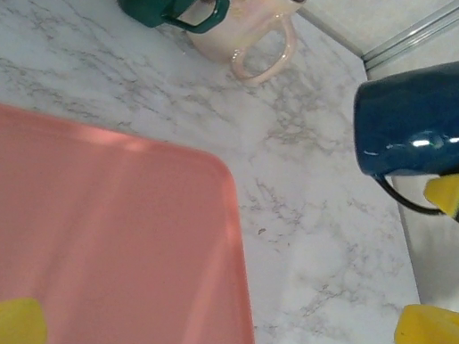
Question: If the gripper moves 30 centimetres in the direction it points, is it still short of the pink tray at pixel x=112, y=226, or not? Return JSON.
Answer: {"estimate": false}

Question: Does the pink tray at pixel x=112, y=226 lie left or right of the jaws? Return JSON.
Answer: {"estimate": "left"}

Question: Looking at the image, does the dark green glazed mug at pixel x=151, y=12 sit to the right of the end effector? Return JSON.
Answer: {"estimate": false}

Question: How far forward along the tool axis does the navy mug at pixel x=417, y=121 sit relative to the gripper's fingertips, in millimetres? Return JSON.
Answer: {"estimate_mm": 184}

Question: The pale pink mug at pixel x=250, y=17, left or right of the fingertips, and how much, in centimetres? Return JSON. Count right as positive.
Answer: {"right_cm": 2.8}

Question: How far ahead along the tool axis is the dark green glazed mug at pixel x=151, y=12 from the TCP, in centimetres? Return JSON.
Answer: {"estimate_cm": 31.8}

